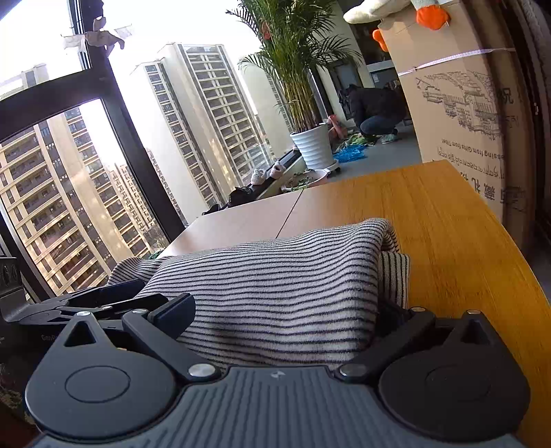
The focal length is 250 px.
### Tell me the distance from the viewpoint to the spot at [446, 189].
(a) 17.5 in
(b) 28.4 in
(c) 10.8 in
(c)

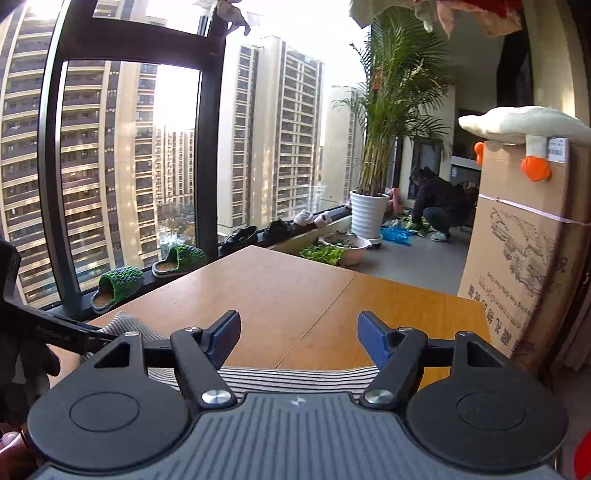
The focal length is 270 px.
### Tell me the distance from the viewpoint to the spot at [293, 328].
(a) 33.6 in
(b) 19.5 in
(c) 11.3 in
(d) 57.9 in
(c)

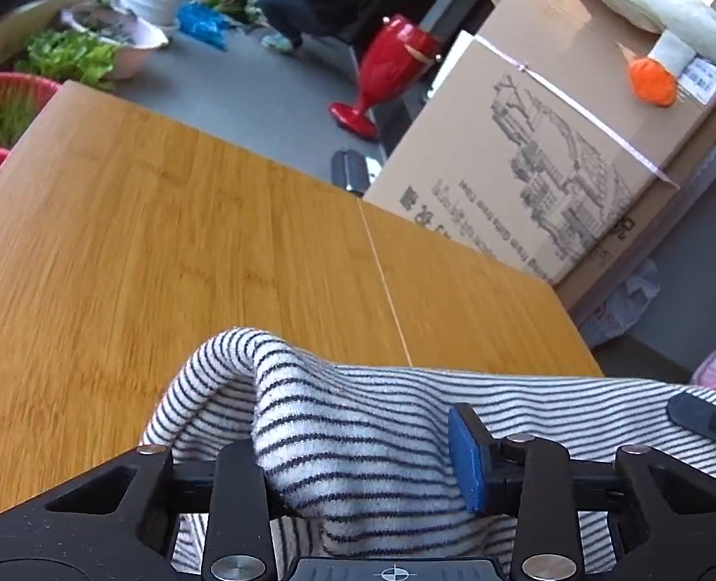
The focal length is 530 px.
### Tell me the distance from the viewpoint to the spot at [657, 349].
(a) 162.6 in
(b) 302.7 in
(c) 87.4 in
(c)

